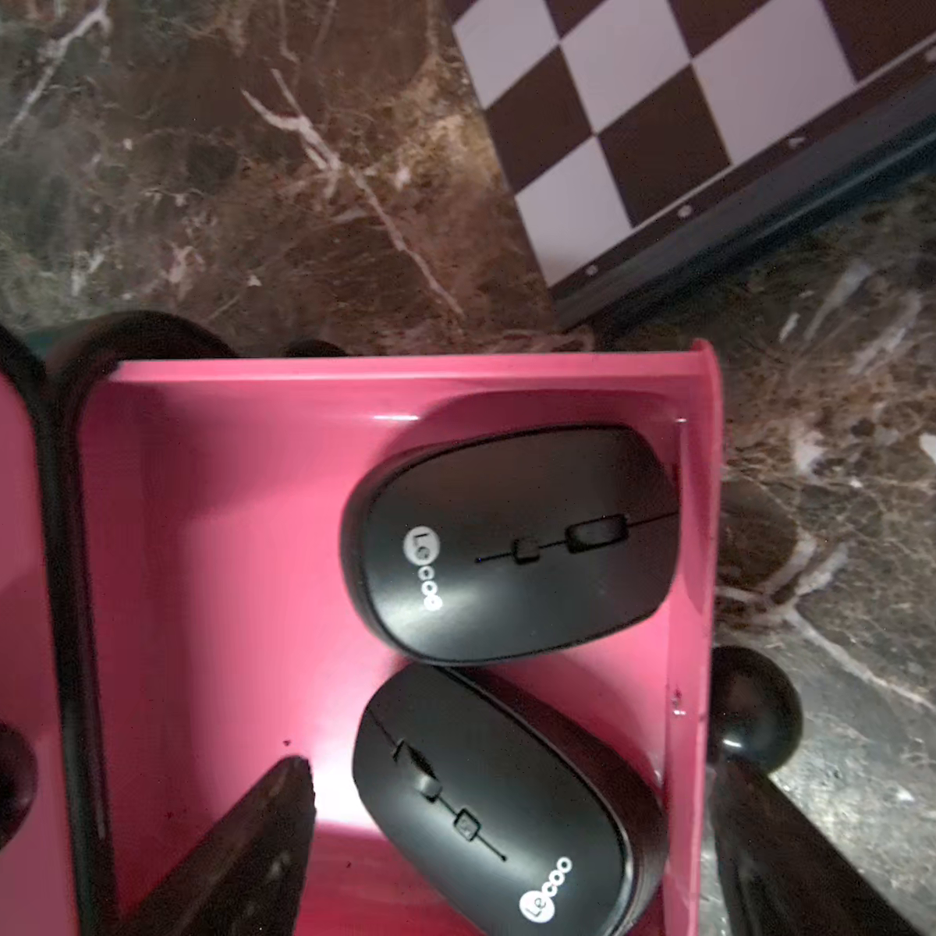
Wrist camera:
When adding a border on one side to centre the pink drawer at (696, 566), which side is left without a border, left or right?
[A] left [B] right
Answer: A
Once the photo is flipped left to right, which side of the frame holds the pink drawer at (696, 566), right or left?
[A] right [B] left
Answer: B
